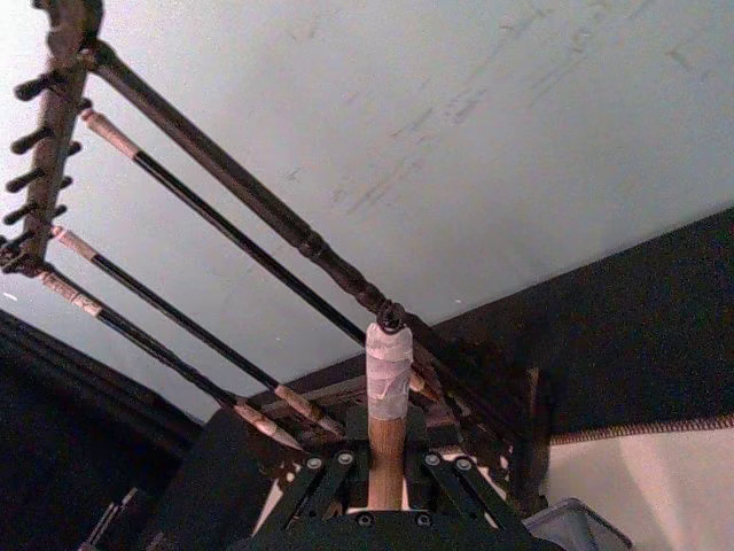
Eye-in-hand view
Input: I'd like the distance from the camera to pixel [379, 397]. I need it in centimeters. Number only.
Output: 13.4
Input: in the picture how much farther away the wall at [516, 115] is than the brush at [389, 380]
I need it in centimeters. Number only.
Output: 17.8
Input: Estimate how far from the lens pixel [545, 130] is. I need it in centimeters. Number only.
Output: 30.8
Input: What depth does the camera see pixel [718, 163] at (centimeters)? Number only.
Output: 28.7
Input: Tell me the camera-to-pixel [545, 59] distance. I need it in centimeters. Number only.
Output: 27.7
